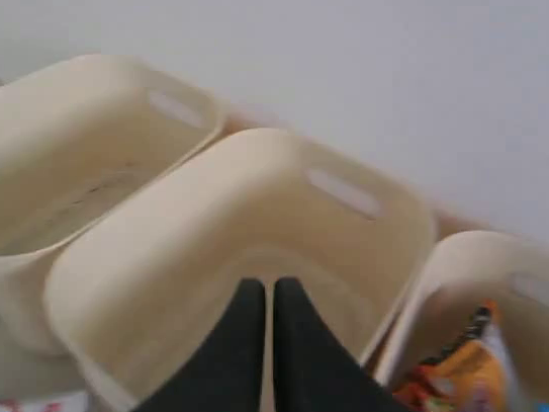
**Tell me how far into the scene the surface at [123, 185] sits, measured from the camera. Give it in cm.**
56.2 centimetres.

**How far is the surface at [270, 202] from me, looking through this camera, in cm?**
46.0 centimetres.

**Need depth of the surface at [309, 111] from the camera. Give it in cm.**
39.2 centimetres.

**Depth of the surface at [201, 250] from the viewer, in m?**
0.435 metres.

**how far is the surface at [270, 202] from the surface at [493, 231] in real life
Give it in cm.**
19.1 centimetres.

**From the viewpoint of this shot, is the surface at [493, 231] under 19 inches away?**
Yes.

